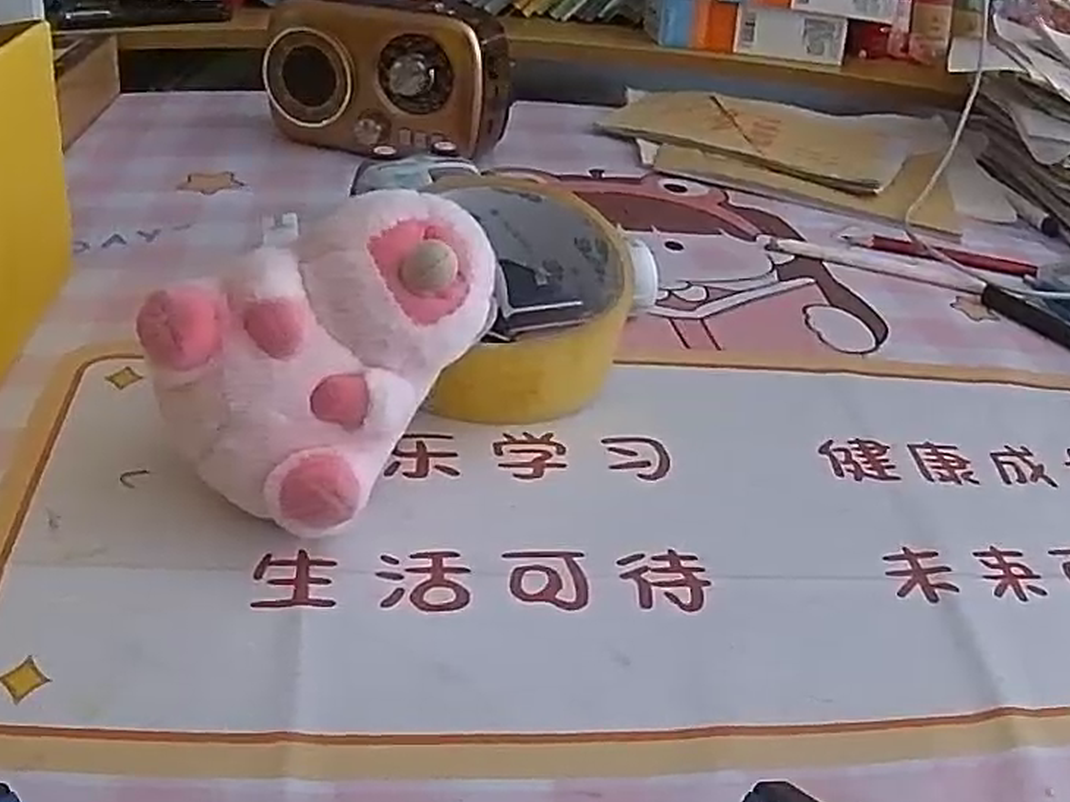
Operator: To carry the plush toy at (323, 357) over to the yellow tape roll at (543, 342), should the arm head toward the left side of the frame?
Robot: no
Operator: If someone pokes the right side of the yellow tape roll at (543, 342) from the camera's perspective, does it slide closer or farther with respect to the plush toy at (323, 357)?
Robot: closer
